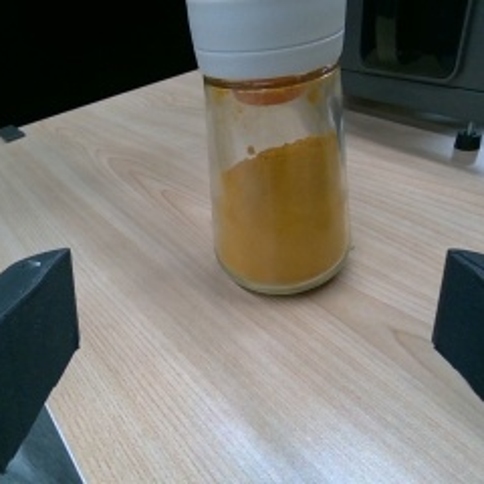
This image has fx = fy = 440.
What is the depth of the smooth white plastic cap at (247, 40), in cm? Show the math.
True span: about 5.2 cm
Endpoints: (192, 40), (341, 40)
Apparent span = 341 - 192 = 149 px
Depth = focal length * true span / apparent span = 440 * 5.2 / 149 = 15.4 cm
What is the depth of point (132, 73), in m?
1.228
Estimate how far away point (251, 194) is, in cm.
17.8
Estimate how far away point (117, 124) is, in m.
0.434
